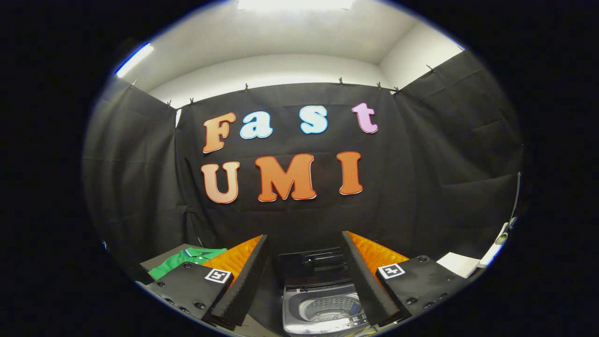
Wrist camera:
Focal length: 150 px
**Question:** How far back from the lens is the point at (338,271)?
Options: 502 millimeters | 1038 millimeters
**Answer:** 502 millimeters

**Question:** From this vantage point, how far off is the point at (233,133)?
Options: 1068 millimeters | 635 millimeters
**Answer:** 1068 millimeters

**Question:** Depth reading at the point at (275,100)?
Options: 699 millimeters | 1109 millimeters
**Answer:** 1109 millimeters

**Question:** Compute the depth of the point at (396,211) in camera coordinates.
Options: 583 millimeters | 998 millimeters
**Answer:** 998 millimeters

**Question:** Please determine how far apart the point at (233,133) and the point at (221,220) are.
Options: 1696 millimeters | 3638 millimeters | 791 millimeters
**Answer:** 791 millimeters

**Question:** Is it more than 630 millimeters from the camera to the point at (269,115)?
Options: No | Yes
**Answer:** Yes

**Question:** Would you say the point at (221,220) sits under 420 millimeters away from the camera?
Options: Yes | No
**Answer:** No

